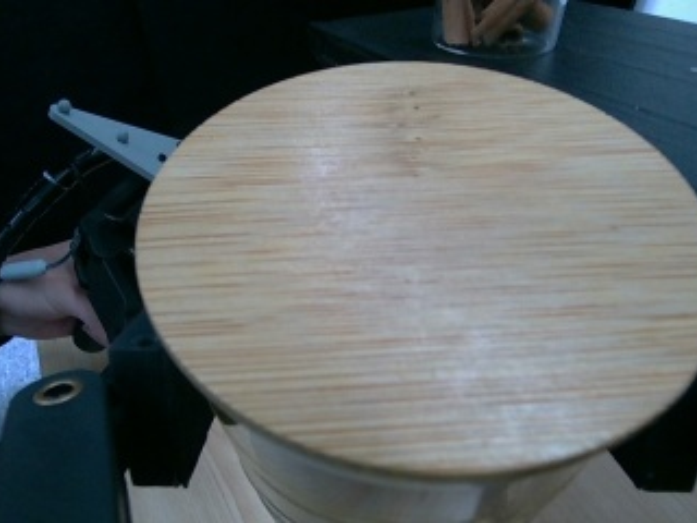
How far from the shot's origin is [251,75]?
4.083 ft

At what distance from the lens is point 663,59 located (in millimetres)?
231

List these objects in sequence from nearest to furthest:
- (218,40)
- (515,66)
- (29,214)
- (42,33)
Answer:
1. (515,66)
2. (29,214)
3. (42,33)
4. (218,40)

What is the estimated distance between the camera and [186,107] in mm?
1204

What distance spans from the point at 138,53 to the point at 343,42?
100.8 cm

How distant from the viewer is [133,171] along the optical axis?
0.243 meters

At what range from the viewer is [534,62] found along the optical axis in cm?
22.9

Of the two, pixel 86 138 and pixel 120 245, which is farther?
pixel 120 245

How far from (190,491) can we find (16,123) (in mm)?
1062

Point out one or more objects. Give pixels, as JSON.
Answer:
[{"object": "round bamboo lid", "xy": [428, 262]}]

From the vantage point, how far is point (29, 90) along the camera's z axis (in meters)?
1.002

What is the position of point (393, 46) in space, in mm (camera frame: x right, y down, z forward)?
(24, -113, 249)

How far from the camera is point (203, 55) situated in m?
1.157

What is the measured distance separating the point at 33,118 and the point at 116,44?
0.802 ft

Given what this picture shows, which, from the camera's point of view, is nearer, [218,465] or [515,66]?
[515,66]

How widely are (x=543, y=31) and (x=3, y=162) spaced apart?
3.919 feet

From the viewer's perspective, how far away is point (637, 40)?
256 millimetres

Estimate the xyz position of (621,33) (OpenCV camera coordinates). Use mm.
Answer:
(156, -130, 268)
